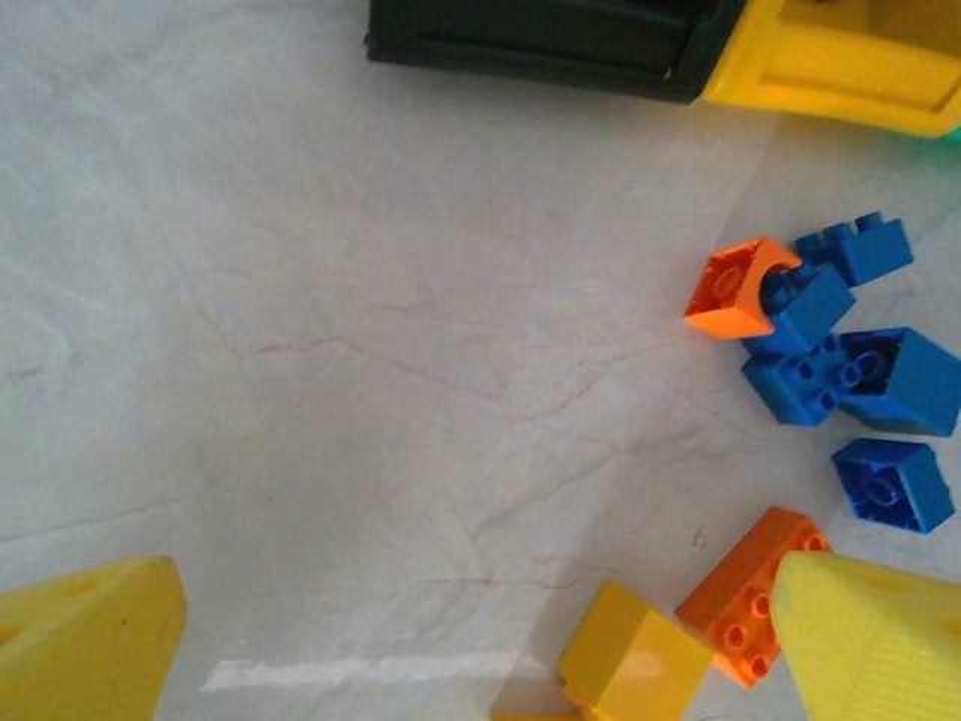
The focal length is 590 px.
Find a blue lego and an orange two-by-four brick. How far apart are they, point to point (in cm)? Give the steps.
Blue lego: pixel (895, 487), depth ≈ 23.5 cm
Orange two-by-four brick: pixel (726, 308), depth ≈ 21.6 cm
Gap in the image plane ≈ 10.5 cm
Depth gap = 23.5 - 21.6 = 1.9 cm
Straight-line distance = √(gap in the image plane² + depth gap²) = √(10.5² + 1.9²) = 10.7 cm
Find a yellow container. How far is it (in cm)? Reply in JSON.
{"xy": [859, 60], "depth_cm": 21.4}
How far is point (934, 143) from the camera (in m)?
0.282
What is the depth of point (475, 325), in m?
0.218
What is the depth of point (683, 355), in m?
0.241
